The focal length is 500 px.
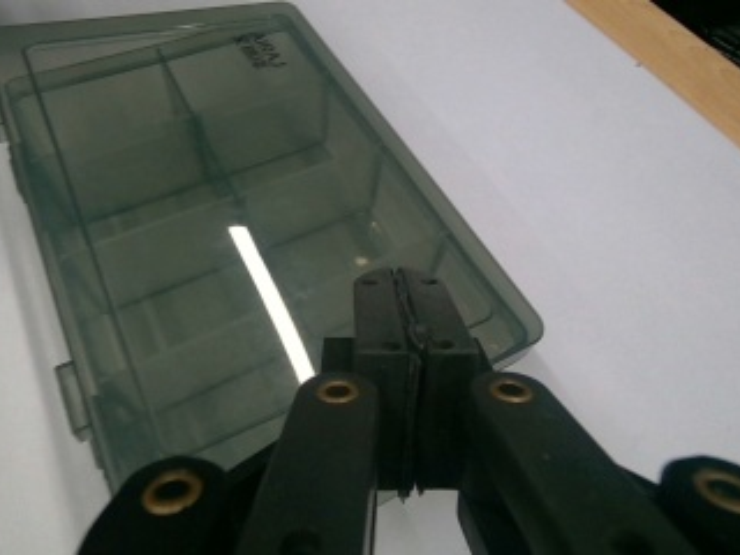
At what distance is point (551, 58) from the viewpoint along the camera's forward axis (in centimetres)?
31.9

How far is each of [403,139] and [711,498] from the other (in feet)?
0.76

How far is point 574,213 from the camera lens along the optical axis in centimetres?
25.6

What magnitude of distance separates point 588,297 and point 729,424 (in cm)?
7.2

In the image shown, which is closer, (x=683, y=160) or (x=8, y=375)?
(x=8, y=375)

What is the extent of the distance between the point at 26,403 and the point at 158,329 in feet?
0.17

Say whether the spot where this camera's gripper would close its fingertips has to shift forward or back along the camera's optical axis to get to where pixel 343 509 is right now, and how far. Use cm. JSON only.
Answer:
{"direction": "back", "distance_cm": 6.2}

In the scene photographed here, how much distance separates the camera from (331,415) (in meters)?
0.07

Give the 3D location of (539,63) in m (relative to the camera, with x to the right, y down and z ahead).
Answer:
(0.105, -0.133, 0.315)

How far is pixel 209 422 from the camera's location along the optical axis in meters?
0.18

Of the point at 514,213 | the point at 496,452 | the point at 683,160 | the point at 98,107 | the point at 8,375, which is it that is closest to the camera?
the point at 496,452

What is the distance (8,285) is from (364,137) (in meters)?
0.16

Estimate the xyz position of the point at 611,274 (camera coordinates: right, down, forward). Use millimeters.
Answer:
(113, -2, 239)

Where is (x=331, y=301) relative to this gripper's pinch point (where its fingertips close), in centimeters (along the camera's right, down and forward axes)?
(-2.1, 0.4, 10.0)

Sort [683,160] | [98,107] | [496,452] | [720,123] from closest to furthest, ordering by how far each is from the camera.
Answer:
1. [496,452]
2. [98,107]
3. [683,160]
4. [720,123]

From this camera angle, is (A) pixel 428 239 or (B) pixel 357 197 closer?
(A) pixel 428 239

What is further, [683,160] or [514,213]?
[683,160]

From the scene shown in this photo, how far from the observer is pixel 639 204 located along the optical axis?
26.3 cm

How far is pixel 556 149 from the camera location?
0.28m

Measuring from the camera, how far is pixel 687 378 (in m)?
0.21

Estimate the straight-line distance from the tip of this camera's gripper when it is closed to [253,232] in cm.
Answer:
11.6

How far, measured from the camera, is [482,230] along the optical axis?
244 millimetres

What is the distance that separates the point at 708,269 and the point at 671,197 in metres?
0.04

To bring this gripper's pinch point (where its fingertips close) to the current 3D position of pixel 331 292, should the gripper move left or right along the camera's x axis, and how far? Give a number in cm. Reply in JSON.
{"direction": "left", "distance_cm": 2.1}

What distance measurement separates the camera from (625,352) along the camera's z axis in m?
0.22

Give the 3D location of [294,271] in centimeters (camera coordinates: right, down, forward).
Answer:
(-3.3, -0.3, 21.8)

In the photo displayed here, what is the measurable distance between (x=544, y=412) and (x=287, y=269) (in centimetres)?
16.4
